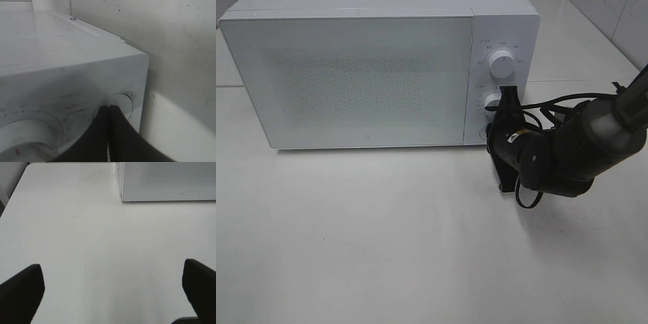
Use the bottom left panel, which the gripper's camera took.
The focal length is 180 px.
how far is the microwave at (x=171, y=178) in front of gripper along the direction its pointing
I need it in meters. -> 0.405
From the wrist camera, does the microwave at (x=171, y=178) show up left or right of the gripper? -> right
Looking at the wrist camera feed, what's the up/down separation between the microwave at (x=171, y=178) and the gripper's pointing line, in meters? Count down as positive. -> -0.044
